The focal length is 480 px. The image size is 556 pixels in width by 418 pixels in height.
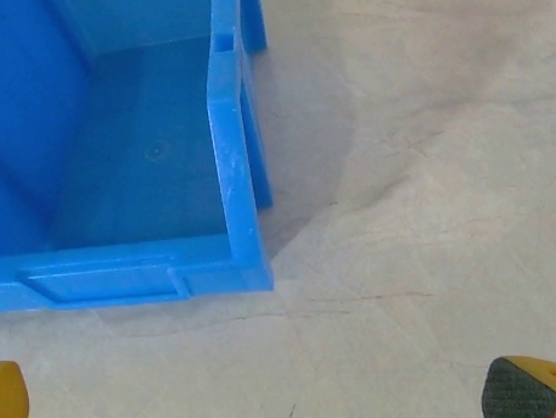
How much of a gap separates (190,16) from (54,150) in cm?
13.7

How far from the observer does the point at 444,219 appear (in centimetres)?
25.6

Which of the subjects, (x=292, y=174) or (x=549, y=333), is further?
(x=292, y=174)

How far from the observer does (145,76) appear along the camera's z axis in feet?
1.131

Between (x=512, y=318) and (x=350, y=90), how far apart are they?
0.550 ft

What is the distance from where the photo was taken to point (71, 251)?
209mm

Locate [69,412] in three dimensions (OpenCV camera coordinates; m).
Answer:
(-0.101, 0.099, 0.226)

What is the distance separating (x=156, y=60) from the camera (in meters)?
0.351

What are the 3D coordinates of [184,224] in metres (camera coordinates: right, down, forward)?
(-0.054, 0.009, 0.273)

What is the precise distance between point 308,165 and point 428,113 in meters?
0.081

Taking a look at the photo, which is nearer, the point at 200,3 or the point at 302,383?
the point at 302,383

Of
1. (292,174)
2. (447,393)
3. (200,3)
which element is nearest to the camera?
(447,393)

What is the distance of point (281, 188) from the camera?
28.0cm

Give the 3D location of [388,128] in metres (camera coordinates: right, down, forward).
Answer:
(0.067, -0.049, 0.294)

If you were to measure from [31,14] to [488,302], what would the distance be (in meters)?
0.306

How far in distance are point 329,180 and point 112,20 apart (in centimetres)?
20.1

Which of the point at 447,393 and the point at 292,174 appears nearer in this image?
the point at 447,393

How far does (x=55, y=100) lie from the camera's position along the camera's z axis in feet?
0.983

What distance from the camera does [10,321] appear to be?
256 mm

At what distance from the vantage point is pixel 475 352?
0.715 ft

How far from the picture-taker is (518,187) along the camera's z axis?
10.27 inches

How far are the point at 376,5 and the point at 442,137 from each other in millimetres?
135

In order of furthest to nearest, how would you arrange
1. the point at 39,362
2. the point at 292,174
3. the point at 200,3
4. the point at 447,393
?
the point at 200,3 → the point at 292,174 → the point at 39,362 → the point at 447,393
